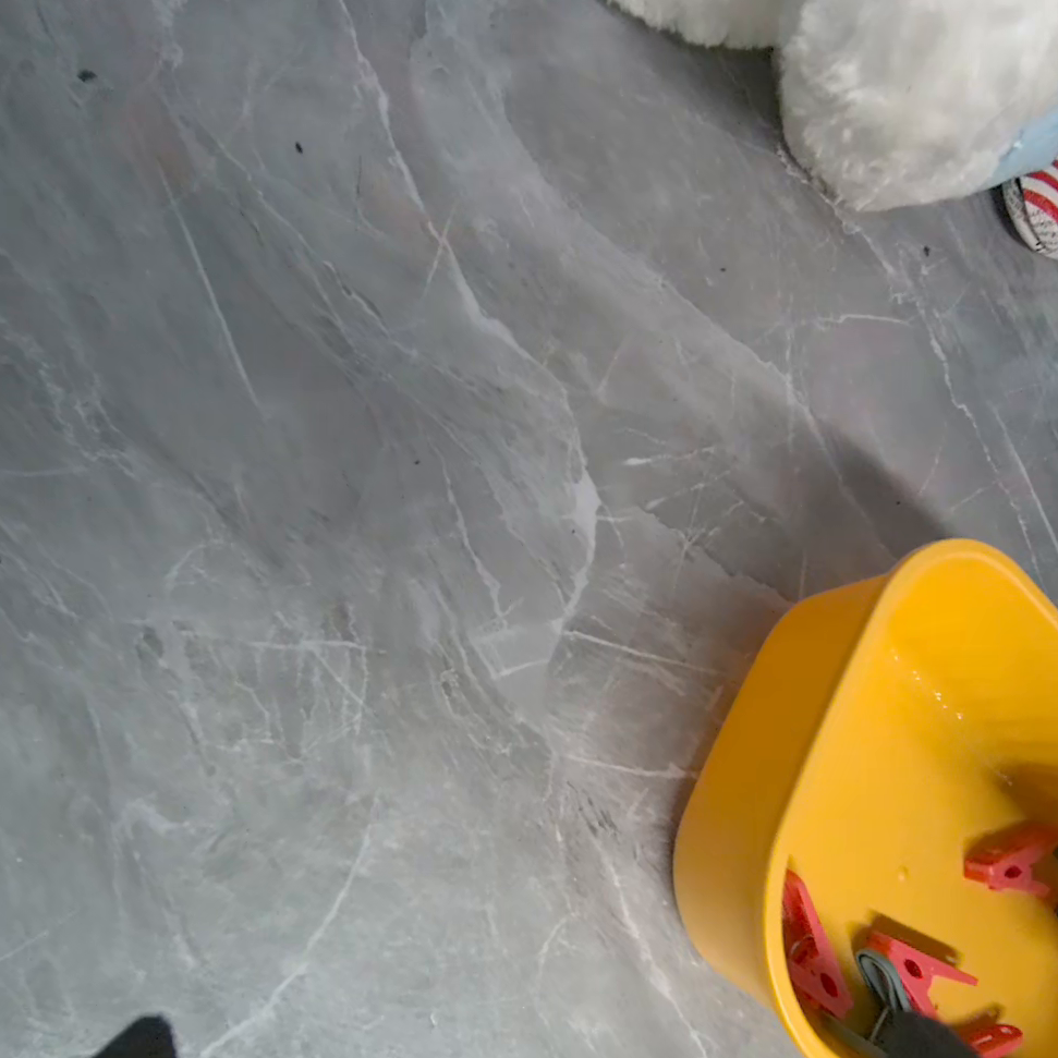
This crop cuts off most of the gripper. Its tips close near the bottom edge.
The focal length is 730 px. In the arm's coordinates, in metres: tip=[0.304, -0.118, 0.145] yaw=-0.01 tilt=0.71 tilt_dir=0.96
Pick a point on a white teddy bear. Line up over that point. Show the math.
White teddy bear: pixel (941, 84)
Spot straight below the gripper: (350, 870)
Offset right in the picture ≈ 0.106 m
Offset up in the picture ≈ 0.176 m
Picture right, in the arm's axes = (cos(yaw), sin(yaw)) = (cos(-0.01), sin(-0.01)) = (1.000, -0.010)
Picture up, in the arm's axes = (-sin(yaw), cos(yaw)) = (0.010, 1.000)
Move = offset right × picture right + offset up × picture up = 0.106 × (1.000, -0.010) + 0.176 × (0.010, 1.000) = (0.108, 0.175) m
Target = tip + move = (0.304, -0.118) + (0.108, 0.175) = (0.412, 0.057) m
Distance to move = √(0.108² + 0.175²) = 0.206 m
Lined up already (within 0.02 m)? 0.206 ≥ 0.02, so no
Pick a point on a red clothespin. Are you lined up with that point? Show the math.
Red clothespin: pixel (811, 956)
Spot straight below the gripper: (350, 870)
Offset right in the picture ≈ 0.163 m
Offset up in the picture ≈ -0.040 m
Picture right, in the arm's axes = (cos(yaw), sin(yaw)) = (cos(-0.01), sin(-0.01)) = (1.000, -0.010)
Picture up, in the arm's axes = (-sin(yaw), cos(yaw)) = (0.010, 1.000)
Move = offset right × picture right + offset up × picture up = 0.163 × (1.000, -0.010) + (-0.040) × (0.010, 1.000) = (0.163, -0.042) m
Target = tip + move = (0.304, -0.118) + (0.163, -0.042) = (0.467, -0.160) m
Distance to move = √(0.163² + (-0.042)²) = 0.168 m
Lined up (within 0.02 m)? 0.168 ≥ 0.02, so no
